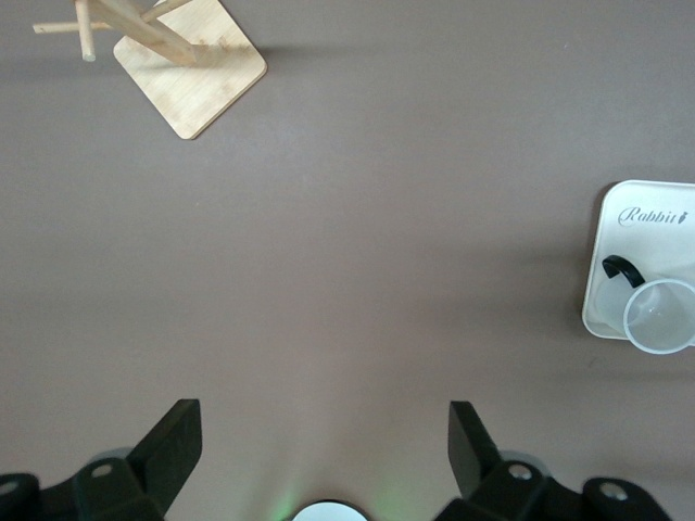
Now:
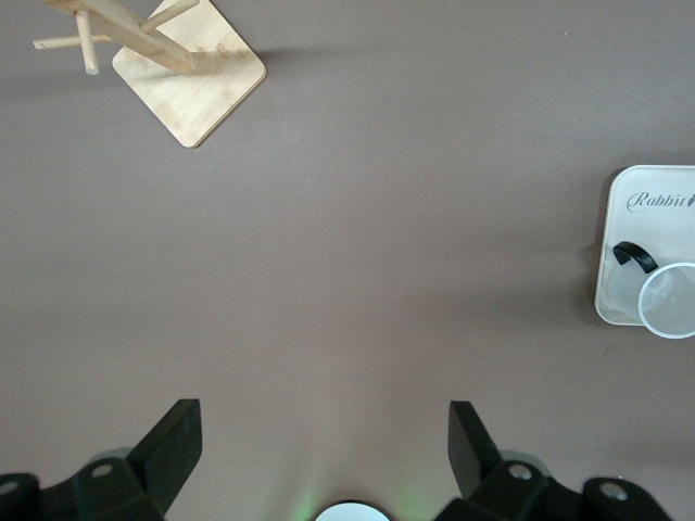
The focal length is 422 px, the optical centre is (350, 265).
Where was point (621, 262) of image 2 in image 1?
[610, 275]
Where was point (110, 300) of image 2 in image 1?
[99, 287]
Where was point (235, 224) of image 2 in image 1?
[228, 218]
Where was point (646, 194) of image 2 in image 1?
[638, 210]
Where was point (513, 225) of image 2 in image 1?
[504, 233]
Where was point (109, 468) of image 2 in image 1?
on the gripper
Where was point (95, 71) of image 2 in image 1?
[91, 57]
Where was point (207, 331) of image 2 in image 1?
[196, 324]
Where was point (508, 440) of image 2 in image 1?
hidden
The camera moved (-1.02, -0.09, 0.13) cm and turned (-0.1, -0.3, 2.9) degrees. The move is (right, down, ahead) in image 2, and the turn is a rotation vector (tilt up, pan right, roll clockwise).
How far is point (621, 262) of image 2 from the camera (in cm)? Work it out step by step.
In image 1: (610, 275)
Lens distortion: small
Without the rotation = (610, 275) rotated by (0.1, 0.3, -2.9) degrees = (613, 261)
Parallax in x = 613 − 621 = -8 px, too small to triangulate
Estimated depth ≈ 56.5 cm
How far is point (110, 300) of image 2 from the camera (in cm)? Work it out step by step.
In image 1: (99, 287)
Lens distortion: small
Without the rotation = (99, 287) rotated by (0.1, 0.3, -2.9) degrees = (103, 299)
Parallax in x = 103 − 110 = -7 px, too small to triangulate
Estimated depth ≈ 65.7 cm
